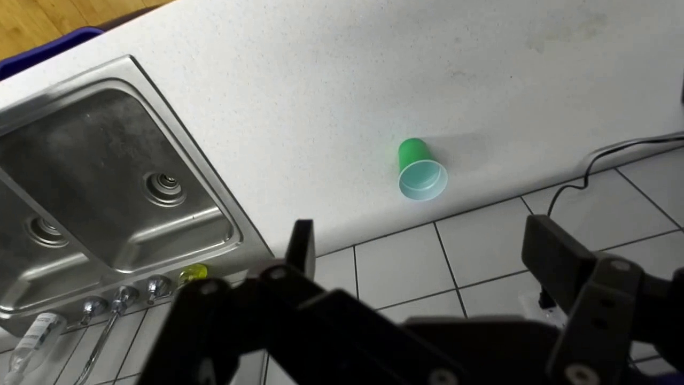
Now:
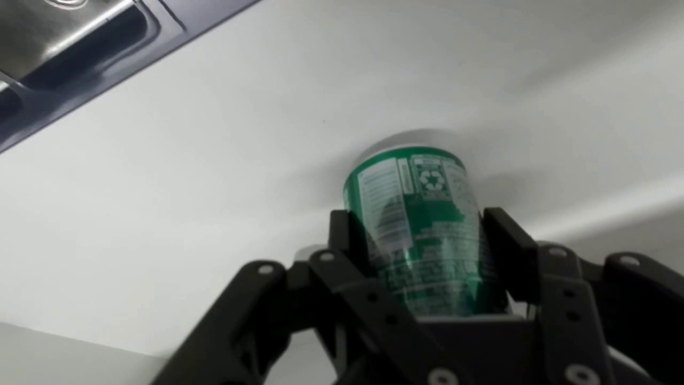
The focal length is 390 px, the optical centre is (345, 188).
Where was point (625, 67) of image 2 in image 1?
out of view
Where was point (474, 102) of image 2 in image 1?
out of view
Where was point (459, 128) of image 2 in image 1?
out of view
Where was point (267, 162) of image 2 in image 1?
out of view
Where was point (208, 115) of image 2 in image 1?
out of view
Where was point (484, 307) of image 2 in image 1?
out of view
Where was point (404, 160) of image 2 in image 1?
out of view
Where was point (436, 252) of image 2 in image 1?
out of view
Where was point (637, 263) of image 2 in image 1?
on the gripper
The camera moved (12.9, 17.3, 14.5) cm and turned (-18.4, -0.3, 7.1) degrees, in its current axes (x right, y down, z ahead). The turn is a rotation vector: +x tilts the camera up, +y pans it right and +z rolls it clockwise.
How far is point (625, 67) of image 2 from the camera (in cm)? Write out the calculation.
Same point in image 1: out of view, so can't triangulate
Estimated depth ≈ 15.4 cm
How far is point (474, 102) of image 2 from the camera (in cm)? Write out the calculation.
Same point in image 1: out of view, so can't triangulate
Estimated depth ≈ 16.2 cm
